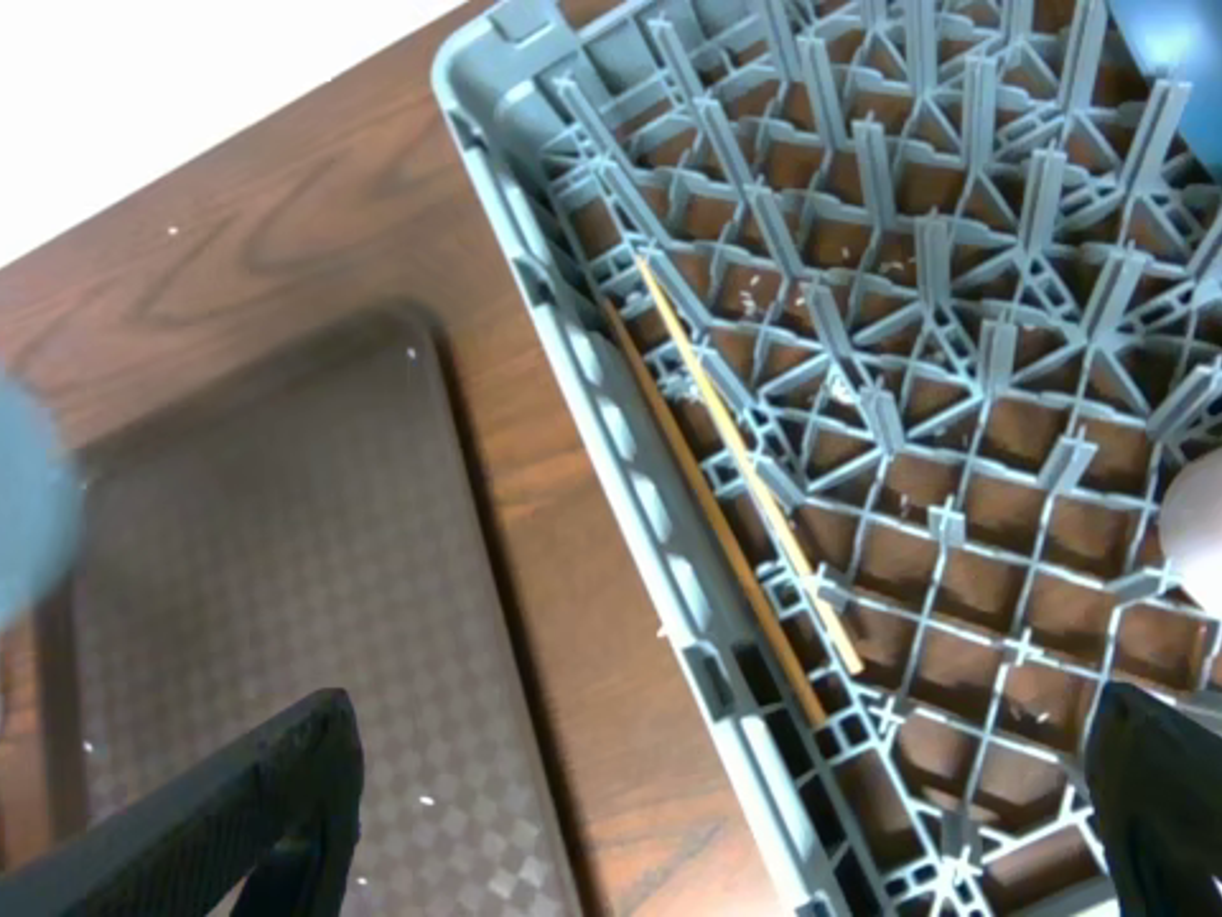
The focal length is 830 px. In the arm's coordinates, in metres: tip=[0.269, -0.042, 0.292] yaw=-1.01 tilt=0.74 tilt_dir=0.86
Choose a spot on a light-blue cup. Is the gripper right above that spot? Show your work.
Light-blue cup: at (1, 480)
Spot straight below the gripper: (902, 703)
Error right in the image: about -0.251 m
Error up in the image: about 0.067 m
Image right, in the arm's axes = (cos(yaw), sin(yaw)) = (cos(-1.01), sin(-1.01)) = (0.532, -0.847)
Image up, in the arm's axes = (-sin(yaw), cos(yaw)) = (0.847, 0.532)
Move = error right * image right + error up * image up = -0.251 * (0.532, -0.847) + 0.067 * (0.847, 0.532) = (-0.077, 0.248) m
Goal = tip + move = (0.269, -0.042) + (-0.077, 0.248) = (0.192, 0.206) m
Length of the move = sqrt((-0.077)^2 + 0.248^2) = 0.260 m
Lined up (within 0.02 m)? 0.260 >= 0.02, so no
